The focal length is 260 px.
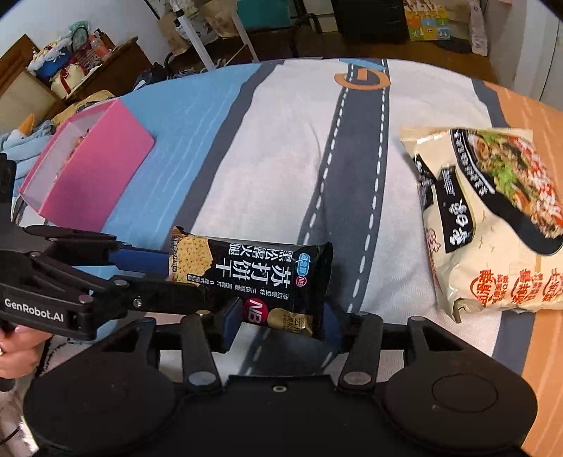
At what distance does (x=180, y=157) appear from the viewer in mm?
326

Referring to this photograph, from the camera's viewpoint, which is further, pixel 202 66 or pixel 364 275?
pixel 202 66

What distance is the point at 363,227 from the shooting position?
19.5cm

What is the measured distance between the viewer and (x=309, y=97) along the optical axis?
29.4 cm

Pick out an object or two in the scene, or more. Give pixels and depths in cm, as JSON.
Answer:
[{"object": "bedspread", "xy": [282, 140], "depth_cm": 26.9}, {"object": "cream noodle bag", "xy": [492, 224], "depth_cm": 12.0}, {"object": "packet", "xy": [253, 277], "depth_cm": 14.8}, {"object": "pink open box", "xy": [88, 176], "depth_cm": 28.8}]

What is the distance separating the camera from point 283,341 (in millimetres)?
175

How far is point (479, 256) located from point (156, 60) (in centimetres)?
201.9

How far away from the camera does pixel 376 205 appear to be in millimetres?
200

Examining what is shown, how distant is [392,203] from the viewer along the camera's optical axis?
196 mm

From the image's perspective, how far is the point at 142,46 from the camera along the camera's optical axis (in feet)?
3.941

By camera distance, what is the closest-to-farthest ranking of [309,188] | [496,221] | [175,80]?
[496,221] < [309,188] < [175,80]

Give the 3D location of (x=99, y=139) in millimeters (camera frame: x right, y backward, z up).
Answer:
(-250, -285, 147)

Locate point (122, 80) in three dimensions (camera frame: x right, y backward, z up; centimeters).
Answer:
(-76.8, -94.6, 81.1)

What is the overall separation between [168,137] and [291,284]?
13.49 inches

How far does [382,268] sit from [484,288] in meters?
0.076

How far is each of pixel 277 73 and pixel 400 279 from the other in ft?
1.166

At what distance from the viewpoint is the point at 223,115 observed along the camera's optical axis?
336 millimetres
